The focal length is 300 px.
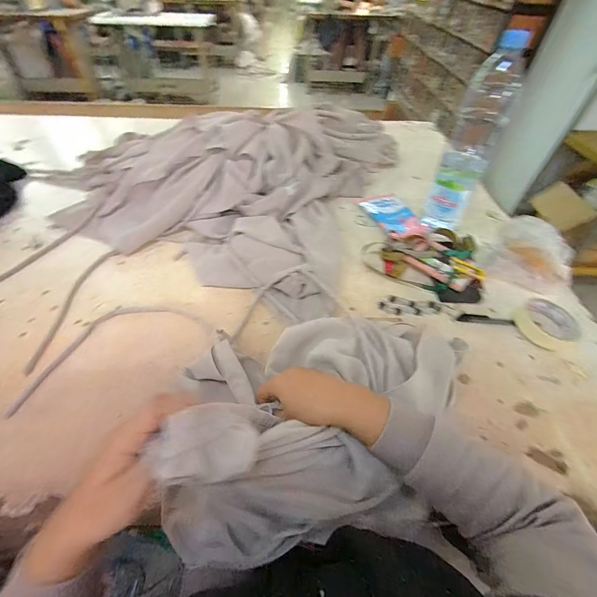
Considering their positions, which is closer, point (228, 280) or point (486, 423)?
point (486, 423)

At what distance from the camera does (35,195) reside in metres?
0.73

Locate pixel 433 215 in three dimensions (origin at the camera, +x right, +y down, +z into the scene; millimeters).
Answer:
(293, -181, 651)

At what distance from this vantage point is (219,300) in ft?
1.74

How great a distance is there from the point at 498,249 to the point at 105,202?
0.82 metres

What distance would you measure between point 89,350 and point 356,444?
0.41m

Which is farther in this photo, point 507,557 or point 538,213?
point 538,213

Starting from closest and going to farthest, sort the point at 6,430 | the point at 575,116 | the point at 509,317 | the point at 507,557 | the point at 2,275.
the point at 507,557 → the point at 6,430 → the point at 509,317 → the point at 2,275 → the point at 575,116

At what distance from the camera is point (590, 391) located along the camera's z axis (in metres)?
0.43

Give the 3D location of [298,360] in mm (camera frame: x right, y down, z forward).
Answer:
(0, 84, 406)

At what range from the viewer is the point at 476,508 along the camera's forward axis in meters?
0.26

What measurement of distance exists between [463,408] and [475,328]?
0.491 ft

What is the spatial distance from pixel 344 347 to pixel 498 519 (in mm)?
221

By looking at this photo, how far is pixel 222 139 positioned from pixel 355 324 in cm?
54.4

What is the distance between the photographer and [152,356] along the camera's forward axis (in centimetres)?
45.3

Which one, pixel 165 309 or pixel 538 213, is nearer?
pixel 165 309

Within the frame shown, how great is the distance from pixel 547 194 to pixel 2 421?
2146mm

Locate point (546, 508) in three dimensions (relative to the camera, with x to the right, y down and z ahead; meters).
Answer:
(0.206, 0.174, 0.248)

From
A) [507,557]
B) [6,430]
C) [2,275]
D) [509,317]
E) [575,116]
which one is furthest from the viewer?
[575,116]

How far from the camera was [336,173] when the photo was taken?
737 mm

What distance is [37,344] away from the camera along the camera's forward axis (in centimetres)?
46.9

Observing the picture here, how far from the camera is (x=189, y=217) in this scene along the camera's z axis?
0.65 metres

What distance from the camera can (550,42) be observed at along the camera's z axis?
60.81 inches
